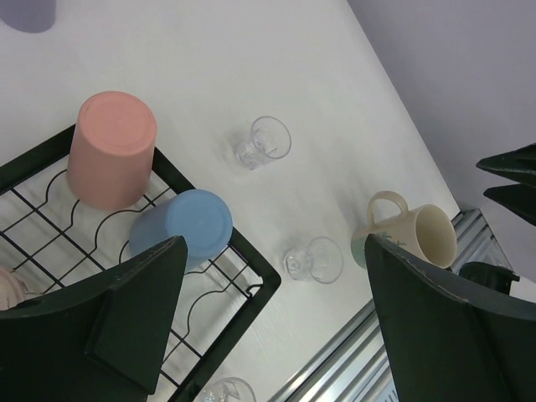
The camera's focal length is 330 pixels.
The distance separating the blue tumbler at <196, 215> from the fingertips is 0.147 metres.
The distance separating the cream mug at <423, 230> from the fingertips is 0.424 metres.
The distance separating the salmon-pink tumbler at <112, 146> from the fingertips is 0.186 metres.
